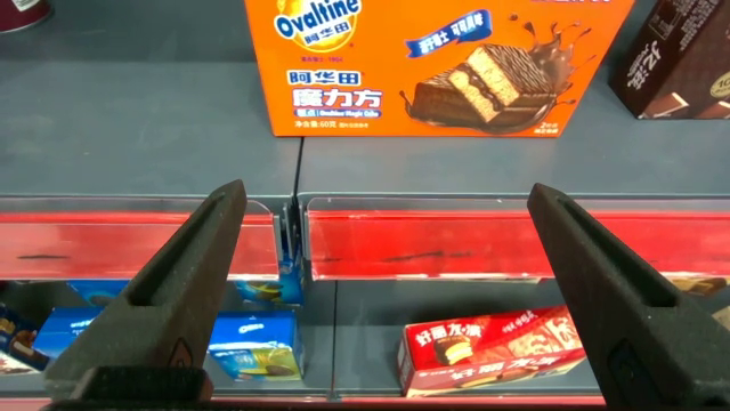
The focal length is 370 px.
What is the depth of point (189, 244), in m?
0.092
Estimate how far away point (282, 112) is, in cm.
21.3
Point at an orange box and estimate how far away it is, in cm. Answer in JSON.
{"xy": [439, 63], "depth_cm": 19.3}
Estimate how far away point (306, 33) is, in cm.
18.1
